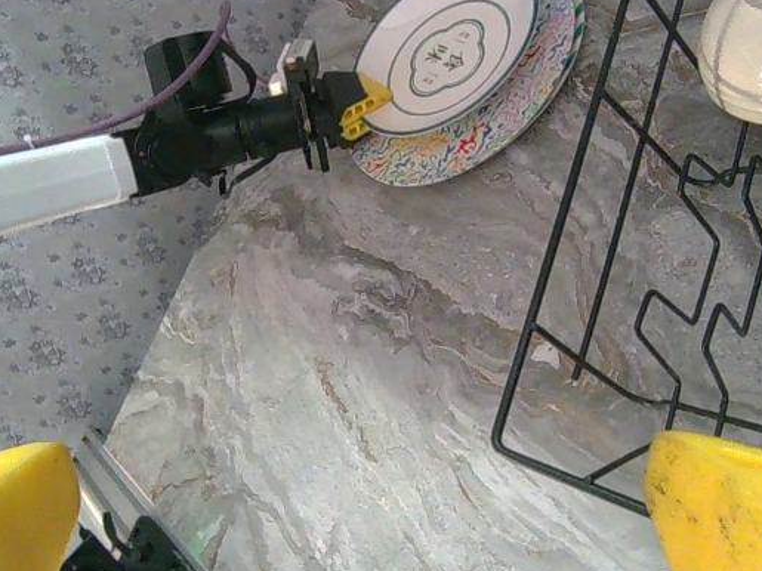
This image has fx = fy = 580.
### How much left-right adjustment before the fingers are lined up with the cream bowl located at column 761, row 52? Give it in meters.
right 0.225 metres

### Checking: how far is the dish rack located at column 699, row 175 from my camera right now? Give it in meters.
0.387 metres

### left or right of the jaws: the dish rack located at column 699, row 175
right

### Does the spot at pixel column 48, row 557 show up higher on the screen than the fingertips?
no

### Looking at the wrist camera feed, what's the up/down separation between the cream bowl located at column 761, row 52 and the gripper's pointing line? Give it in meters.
up 0.034 metres

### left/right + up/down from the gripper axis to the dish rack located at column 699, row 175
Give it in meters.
right 0.233 metres / down 0.050 metres

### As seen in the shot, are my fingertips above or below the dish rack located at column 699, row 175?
below

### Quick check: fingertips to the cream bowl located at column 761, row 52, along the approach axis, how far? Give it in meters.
0.262 metres

